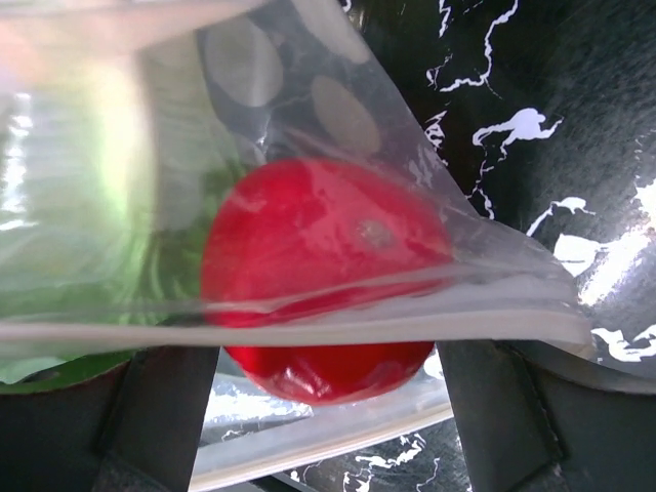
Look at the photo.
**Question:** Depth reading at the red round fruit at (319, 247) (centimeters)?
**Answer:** approx. 11.6 centimetres

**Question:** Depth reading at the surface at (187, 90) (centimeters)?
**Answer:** approx. 13.4 centimetres

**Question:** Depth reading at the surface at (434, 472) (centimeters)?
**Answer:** approx. 22.9 centimetres

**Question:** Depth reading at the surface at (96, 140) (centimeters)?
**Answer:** approx. 13.9 centimetres

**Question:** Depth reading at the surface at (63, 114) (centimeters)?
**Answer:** approx. 13.4 centimetres

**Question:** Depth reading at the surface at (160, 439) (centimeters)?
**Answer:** approx. 9.4 centimetres

